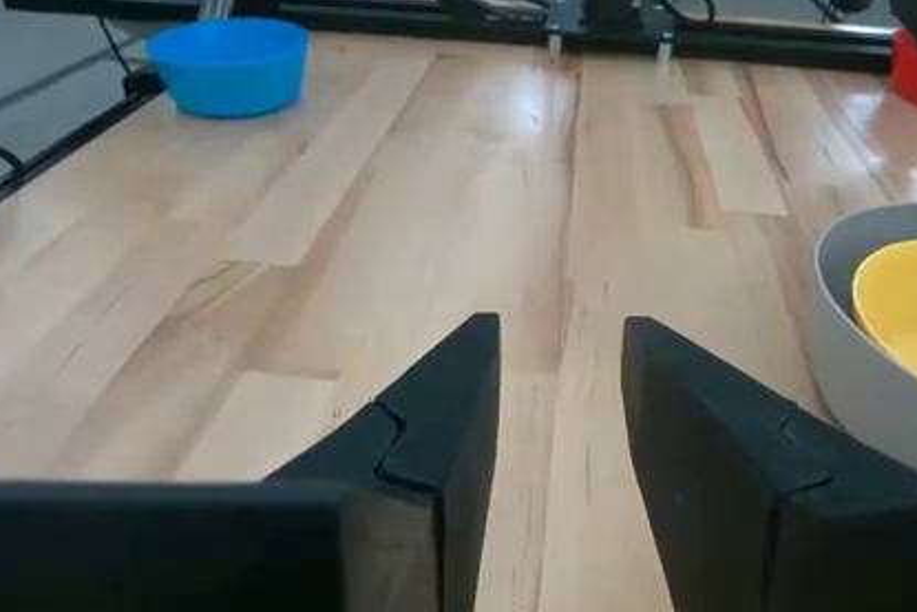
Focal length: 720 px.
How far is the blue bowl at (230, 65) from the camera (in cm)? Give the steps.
True span ≈ 10.5 cm
Edge pixels: (153, 68), (303, 68)
Apparent span = 303 − 153 = 150 px
Distance = focal length × true span / apparent span = 720 × 10.5 / 150 = 50.4 cm
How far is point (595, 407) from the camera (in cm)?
30.2
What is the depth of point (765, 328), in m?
0.353
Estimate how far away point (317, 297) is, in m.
0.356
